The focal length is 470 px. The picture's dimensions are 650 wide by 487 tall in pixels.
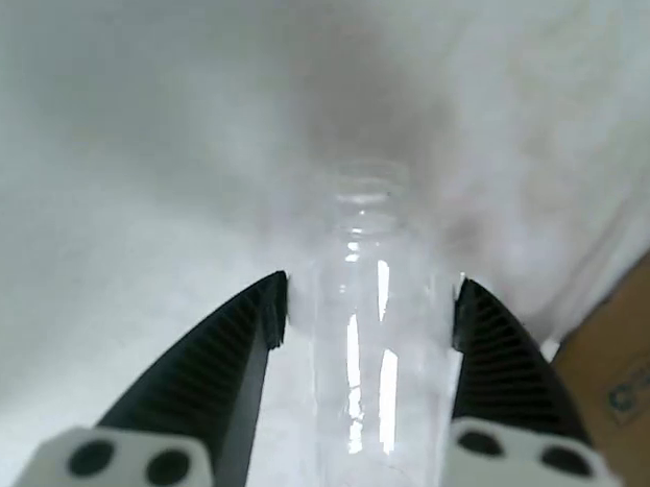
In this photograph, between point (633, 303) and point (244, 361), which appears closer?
point (244, 361)

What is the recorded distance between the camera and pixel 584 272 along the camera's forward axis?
16.7 centimetres

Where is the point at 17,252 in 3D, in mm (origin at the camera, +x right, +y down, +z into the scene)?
(-90, 3, 139)

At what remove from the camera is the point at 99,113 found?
12.7 centimetres

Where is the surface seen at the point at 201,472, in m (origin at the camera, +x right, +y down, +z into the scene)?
(-0.018, 0.034, 0.071)

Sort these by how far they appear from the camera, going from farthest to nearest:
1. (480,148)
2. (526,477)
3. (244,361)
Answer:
(480,148)
(244,361)
(526,477)

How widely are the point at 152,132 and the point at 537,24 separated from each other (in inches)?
4.29

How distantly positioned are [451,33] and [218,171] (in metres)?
0.074

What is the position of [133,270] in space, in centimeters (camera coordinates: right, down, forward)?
(-5.9, 0.8, 14.5)

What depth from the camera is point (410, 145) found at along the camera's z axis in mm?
139

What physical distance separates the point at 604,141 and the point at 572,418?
0.095m

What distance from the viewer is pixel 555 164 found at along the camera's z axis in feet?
0.478

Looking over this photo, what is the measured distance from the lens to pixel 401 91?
13.2 centimetres

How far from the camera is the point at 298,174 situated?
0.454 ft

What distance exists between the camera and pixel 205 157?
13.4cm

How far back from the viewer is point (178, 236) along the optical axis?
14.2 cm

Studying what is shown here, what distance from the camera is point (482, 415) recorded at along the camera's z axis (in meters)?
0.085

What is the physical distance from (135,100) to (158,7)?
24 mm

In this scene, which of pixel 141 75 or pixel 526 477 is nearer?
pixel 526 477

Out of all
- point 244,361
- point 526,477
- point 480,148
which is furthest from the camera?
point 480,148

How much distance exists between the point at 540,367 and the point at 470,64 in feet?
0.270

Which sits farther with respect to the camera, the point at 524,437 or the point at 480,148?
the point at 480,148

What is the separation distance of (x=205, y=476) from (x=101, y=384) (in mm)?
109
